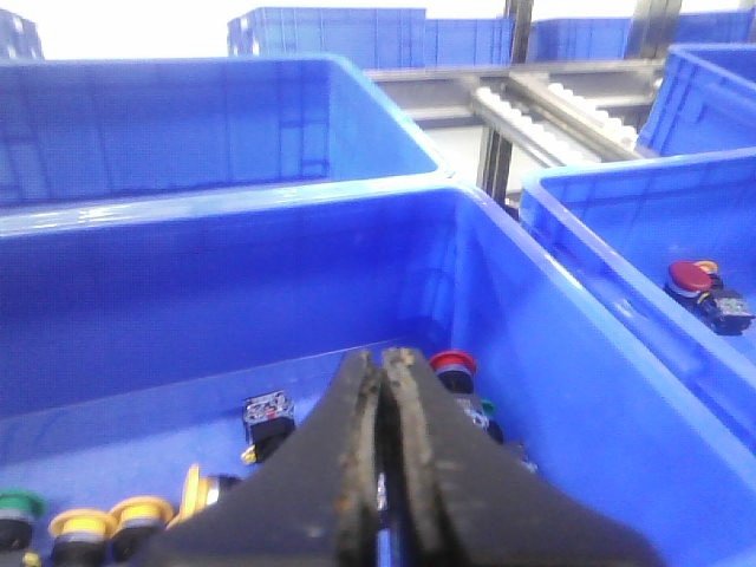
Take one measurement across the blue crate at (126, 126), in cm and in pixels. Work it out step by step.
Real span ~ 14.6 cm
Edge pixels: (210, 59), (219, 186)
Apparent span = sqrt((219 - 210)**2 + (186 - 59)**2) = 127 px
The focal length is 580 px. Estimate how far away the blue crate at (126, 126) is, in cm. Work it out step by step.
Distance = focal length * real span / apparent span = 580 * 14.6 / 127 = 66.7 cm
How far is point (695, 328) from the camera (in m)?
0.34
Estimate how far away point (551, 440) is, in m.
0.38
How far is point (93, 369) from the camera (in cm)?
42.6
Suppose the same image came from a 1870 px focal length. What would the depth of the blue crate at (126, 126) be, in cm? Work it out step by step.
Distance = focal length * real span / apparent span = 1870 * 14.6 / 127 = 215.0 cm
